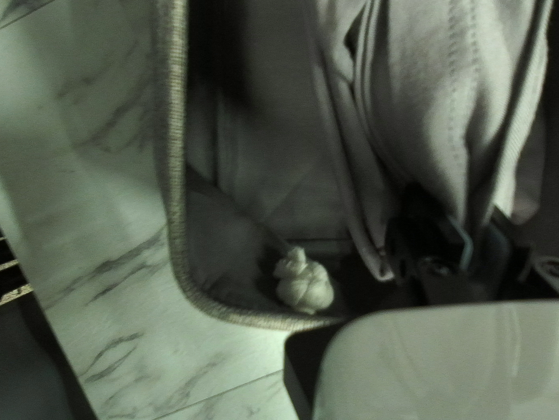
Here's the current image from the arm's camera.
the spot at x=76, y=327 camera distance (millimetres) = 319
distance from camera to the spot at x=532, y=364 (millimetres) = 71
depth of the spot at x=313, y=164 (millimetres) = 277
